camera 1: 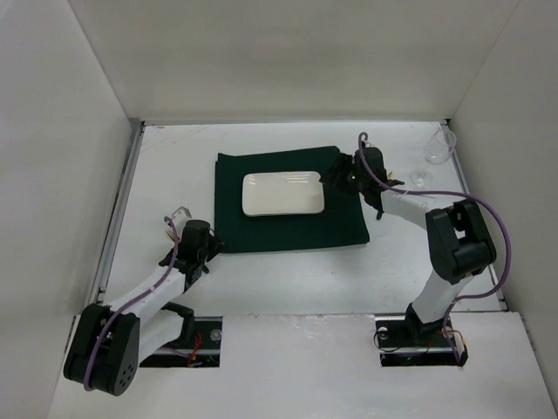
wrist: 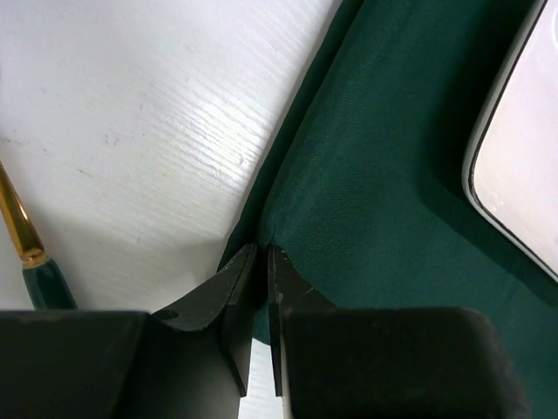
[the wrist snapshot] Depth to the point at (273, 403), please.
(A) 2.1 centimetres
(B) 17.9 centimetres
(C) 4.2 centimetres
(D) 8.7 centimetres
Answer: B
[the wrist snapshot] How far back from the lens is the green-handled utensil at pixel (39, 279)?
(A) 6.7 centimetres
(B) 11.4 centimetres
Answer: B
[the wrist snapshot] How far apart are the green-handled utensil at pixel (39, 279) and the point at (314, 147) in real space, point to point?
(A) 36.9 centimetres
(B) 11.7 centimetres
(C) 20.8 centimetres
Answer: B
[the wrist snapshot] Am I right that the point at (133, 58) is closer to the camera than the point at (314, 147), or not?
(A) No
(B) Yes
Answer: B
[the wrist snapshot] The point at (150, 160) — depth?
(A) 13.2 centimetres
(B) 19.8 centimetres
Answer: A
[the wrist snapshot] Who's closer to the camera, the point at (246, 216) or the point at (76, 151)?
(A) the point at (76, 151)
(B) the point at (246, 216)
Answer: A
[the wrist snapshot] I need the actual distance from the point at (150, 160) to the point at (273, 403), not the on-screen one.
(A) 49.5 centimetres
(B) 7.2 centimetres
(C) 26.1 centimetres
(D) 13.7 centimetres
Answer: D
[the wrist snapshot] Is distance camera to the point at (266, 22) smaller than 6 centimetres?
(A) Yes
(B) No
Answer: B
